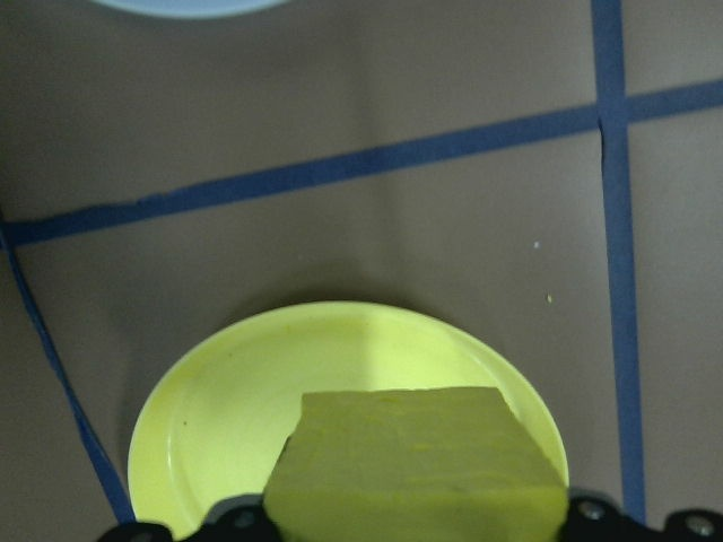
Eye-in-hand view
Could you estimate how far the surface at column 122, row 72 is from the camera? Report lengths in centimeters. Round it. It's roughly 19 cm from the lens.
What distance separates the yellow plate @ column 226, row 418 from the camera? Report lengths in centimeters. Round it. Roughly 23 cm from the viewpoint.
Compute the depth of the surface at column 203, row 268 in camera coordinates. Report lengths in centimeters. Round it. Roughly 21 cm.
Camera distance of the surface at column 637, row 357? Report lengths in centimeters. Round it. Looks like 22 cm.
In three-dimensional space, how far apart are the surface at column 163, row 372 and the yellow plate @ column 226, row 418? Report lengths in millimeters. About 35 mm, straight-line.
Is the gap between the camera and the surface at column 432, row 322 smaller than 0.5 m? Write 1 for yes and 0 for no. 1
